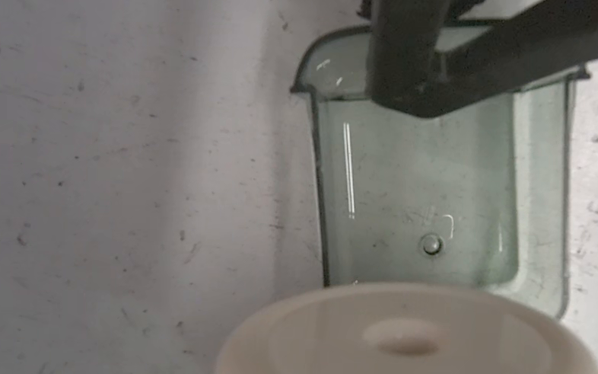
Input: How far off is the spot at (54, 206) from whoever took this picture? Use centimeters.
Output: ~13.8 centimeters.
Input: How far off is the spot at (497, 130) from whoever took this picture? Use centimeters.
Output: ~12.2 centimeters.
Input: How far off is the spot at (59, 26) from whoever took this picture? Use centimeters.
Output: ~13.6 centimeters.
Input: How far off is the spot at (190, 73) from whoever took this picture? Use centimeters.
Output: ~13.2 centimeters.
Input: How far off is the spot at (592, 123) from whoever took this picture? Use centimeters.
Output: ~12.0 centimeters.
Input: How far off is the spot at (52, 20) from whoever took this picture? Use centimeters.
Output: ~13.6 centimeters.
